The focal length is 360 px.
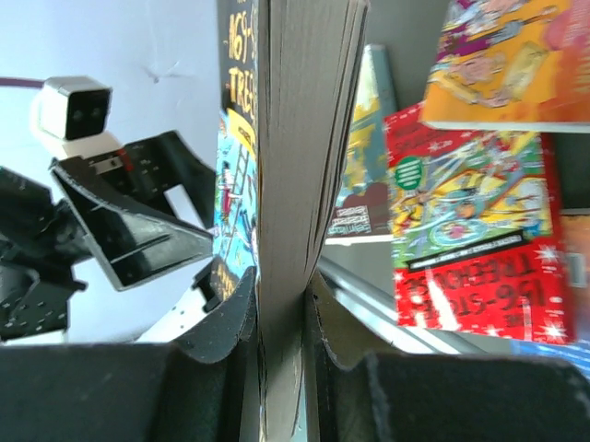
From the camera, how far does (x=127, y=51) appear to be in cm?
62.9

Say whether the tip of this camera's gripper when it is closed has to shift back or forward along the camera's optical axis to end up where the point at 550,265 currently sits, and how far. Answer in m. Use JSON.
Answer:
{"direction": "forward", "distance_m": 0.078}

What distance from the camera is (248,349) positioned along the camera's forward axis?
0.068 m

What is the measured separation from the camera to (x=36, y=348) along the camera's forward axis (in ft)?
0.109

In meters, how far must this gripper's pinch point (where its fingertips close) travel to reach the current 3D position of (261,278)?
0.047

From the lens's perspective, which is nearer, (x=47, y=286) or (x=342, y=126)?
(x=342, y=126)

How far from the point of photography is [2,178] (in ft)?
0.917

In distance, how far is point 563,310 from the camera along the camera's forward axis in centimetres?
22.2

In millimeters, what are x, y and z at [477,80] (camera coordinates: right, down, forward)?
(130, -102, 254)

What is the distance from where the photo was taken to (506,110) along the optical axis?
0.773 ft

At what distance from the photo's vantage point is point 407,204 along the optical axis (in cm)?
32.8

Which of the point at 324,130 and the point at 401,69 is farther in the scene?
the point at 401,69

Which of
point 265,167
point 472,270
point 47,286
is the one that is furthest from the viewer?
point 47,286

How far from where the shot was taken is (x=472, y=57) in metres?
0.259

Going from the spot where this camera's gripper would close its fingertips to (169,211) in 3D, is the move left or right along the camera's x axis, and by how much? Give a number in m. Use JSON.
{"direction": "left", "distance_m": 0.110}

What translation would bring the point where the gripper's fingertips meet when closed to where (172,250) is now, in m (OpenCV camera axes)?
(-0.081, -0.002, 0.100)

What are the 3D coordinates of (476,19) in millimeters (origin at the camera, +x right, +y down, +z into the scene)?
(131, -148, 259)

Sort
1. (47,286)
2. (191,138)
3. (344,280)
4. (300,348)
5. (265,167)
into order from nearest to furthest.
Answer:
(265,167)
(300,348)
(47,286)
(344,280)
(191,138)

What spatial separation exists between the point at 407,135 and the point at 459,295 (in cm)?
14.6

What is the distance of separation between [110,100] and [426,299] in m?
0.314

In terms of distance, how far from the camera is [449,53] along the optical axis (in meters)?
0.274

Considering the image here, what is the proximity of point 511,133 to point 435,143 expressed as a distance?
2.46 inches

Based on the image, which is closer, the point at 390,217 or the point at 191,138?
the point at 390,217

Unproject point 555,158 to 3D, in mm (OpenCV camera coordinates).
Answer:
(188, -47, 257)

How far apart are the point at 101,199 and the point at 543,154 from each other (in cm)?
29.3

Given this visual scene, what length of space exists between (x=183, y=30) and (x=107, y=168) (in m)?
0.495

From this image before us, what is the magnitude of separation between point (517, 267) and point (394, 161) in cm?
14.3
